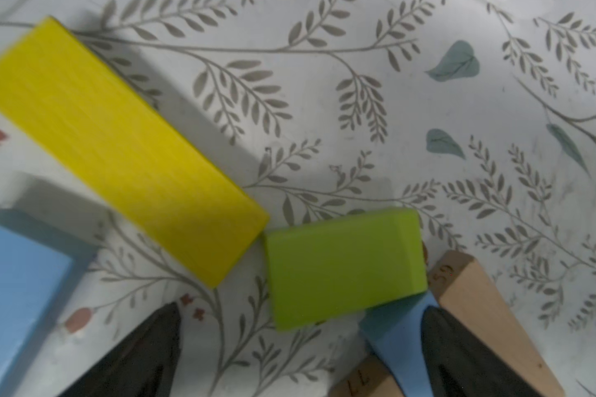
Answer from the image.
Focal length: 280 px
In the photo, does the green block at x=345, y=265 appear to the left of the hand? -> No
